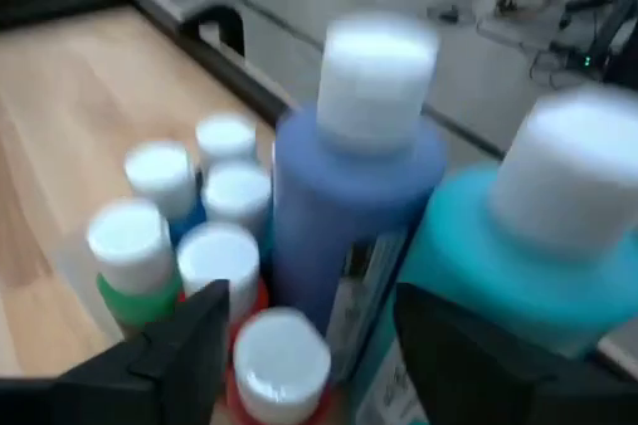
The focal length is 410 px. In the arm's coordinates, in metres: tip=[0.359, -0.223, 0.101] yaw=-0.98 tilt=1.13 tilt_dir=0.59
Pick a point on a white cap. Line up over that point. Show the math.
White cap: pixel (282, 357)
Where the gripper would land: (310, 338)
Gap right in the image ≈ -0.008 m
Gap up in the image ≈ -0.007 m
Image right, in the arm's axes = (cos(yaw), sin(yaw)) = (cos(-0.98), sin(-0.98)) = (0.557, -0.830)
Image up, in the arm's axes = (-sin(yaw), cos(yaw)) = (0.830, 0.557)
Move = gap right × image right + gap up × image up = -0.008 × (0.557, -0.830) + (-0.007) × (0.830, 0.557) = (-0.010, 0.003) m
New position = tip + move = (0.359, -0.223) + (-0.010, 0.003) = (0.349, -0.220) m
Length of the move = √((-0.010)² + 0.003²) = 0.010 m
Lined up to begin with (within 0.02 m)? 0.010 < 0.02, so yes
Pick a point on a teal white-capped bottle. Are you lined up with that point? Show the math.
Teal white-capped bottle: pixel (529, 252)
Where the gripper would land: (310, 338)
Gap right in the image ≈ 0.042 m
Gap up in the image ≈ -0.007 m (measured in the arm's xy plane; from this camera angle, the point appears above the landing spot)
Image right, in the arm's axes = (cos(yaw), sin(yaw)) = (cos(-0.98), sin(-0.98)) = (0.557, -0.830)
Image up, in the arm's axes = (-sin(yaw), cos(yaw)) = (0.830, 0.557)
Move = gap right × image right + gap up × image up = 0.042 × (0.557, -0.830) + (-0.007) × (0.830, 0.557) = (0.018, -0.039) m
New position = tip + move = (0.359, -0.223) + (0.018, -0.039) = (0.377, -0.262) m
Length of the move = √(0.018² + (-0.039)²) = 0.043 m
Lined up (within 0.02 m)? 0.043 ≥ 0.02, so no
